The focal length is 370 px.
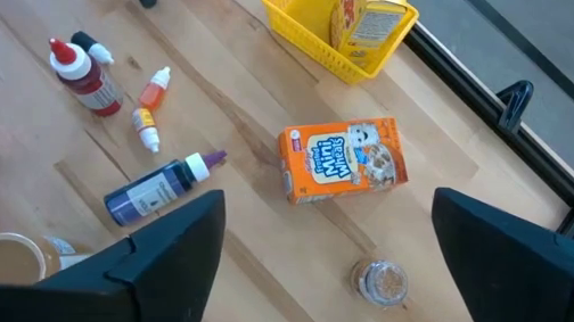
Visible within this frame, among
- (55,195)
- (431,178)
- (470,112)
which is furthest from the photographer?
(470,112)

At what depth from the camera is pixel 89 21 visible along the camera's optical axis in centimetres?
42.1

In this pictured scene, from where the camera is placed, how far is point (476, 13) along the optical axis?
156.0 cm

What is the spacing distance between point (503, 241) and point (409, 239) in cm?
35.0

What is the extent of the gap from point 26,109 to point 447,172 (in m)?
0.465

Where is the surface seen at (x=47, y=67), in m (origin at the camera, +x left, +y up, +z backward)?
(0.257, 0.100, -0.402)

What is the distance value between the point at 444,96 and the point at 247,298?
33.3cm

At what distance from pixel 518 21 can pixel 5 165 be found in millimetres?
1900

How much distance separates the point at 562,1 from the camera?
1.647m

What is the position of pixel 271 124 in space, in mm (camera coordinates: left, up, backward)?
(17, 41, -418)

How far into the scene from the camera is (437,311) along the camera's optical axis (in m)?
0.391

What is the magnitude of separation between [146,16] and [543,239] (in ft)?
1.504

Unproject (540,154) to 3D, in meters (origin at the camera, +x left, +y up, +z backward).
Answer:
(-0.311, 0.008, -0.437)

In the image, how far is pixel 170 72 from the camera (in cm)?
41.8

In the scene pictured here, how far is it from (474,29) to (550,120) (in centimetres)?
49.4

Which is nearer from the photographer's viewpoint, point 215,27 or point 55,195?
point 55,195

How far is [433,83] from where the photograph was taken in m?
0.459

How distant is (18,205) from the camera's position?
36.7 centimetres

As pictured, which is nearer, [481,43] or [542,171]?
[542,171]

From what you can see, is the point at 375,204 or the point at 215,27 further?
the point at 215,27

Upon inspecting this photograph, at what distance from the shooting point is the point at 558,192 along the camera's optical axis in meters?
0.440

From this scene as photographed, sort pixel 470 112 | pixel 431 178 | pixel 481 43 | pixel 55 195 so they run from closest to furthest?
pixel 55 195
pixel 431 178
pixel 470 112
pixel 481 43

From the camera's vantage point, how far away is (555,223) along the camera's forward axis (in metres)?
0.432
